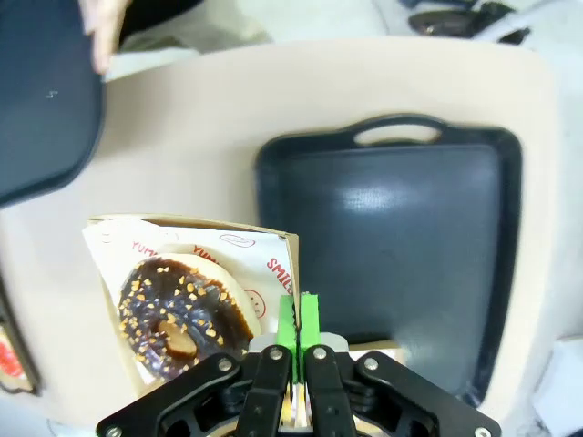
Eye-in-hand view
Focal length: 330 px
[request] Which is closer to where the photo was taken from, pixel x=555, y=53 or pixel x=457, y=414?
[reply] Pixel x=457, y=414
[request] Which sits further from the lens, pixel x=207, y=56 or pixel x=389, y=391?
[reply] Pixel x=207, y=56
[request] Which is more close to camera, pixel x=115, y=292 or pixel x=547, y=37?
[reply] Pixel x=115, y=292
[request] Work out how far pixel x=557, y=162 is from the camera's viewpoint. Measure in mm.
[reply] 313 millimetres
